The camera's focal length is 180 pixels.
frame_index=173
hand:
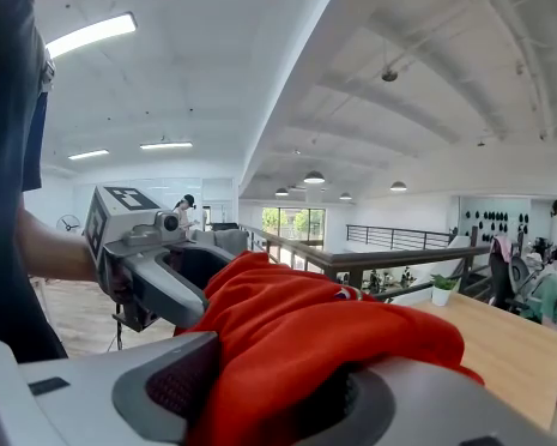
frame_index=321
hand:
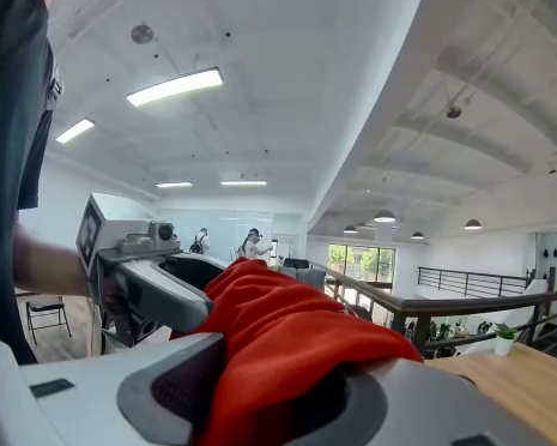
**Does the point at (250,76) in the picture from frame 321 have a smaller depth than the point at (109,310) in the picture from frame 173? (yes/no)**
No

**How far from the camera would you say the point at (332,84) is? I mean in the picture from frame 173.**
Approx. 302 centimeters

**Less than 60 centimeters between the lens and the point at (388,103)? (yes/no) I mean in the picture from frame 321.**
No

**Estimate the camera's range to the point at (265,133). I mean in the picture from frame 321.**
Approx. 399 centimeters

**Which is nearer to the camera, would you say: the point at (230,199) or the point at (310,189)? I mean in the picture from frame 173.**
The point at (230,199)

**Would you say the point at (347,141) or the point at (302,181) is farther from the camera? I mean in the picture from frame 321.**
The point at (302,181)

